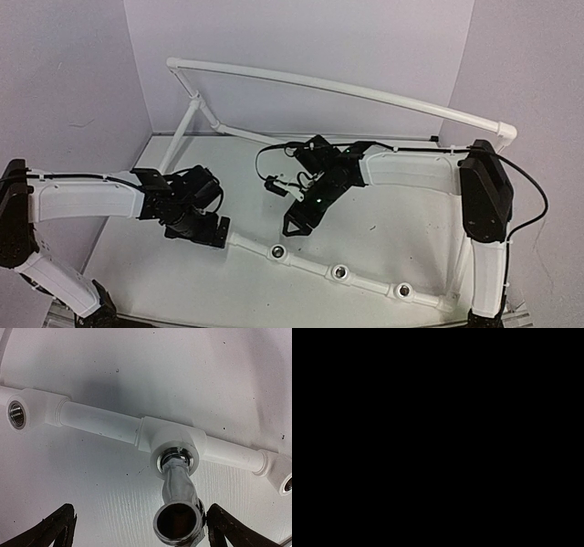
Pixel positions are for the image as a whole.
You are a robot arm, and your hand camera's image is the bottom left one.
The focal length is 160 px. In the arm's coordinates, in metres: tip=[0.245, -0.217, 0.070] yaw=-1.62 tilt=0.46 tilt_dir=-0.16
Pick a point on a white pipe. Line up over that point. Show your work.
White pipe: pixel (101, 421)
Going straight down, the gripper lands at: (138, 482)
Error right in the picture ≈ -0.036 m
Error up in the picture ≈ 0.065 m
Picture right, in the arm's axes = (cos(yaw), sin(yaw)) = (cos(-1.62), sin(-1.62)) = (-0.049, -0.999)
Picture up, in the arm's axes = (-sin(yaw), cos(yaw)) = (0.999, -0.049)
Move = error right × picture right + error up × picture up = -0.036 × (-0.049, -0.999) + 0.065 × (0.999, -0.049) = (0.067, 0.033) m
Goal = tip + move = (0.245, -0.217) + (0.067, 0.033) = (0.312, -0.184) m
Length of the move = √(0.067² + 0.033²) = 0.075 m
Already lined up (within 0.02 m)? 0.075 ≥ 0.02, so no
